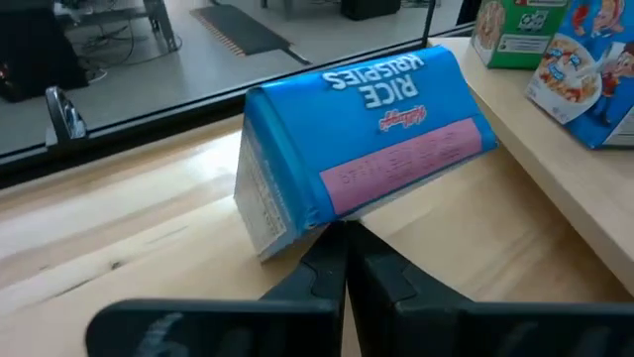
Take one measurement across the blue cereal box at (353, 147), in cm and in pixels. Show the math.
Physical size ≈ 3.7 cm
Edge pixels: (317, 72), (378, 198)
Size in pixels = √((378 − 317)² + (198 − 72)²) = 140 px
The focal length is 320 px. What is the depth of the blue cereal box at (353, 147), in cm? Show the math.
Depth = focal length × physical size ÷ size in pixels = 320 × 3.7 ÷ 140 = 8.5 cm
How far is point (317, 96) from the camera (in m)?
0.083
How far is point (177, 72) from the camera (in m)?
2.164
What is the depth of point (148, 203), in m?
0.220
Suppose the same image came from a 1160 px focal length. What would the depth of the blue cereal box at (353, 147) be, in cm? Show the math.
Depth = focal length × physical size ÷ size in pixels = 1160 × 3.7 ÷ 140 = 30.7 cm
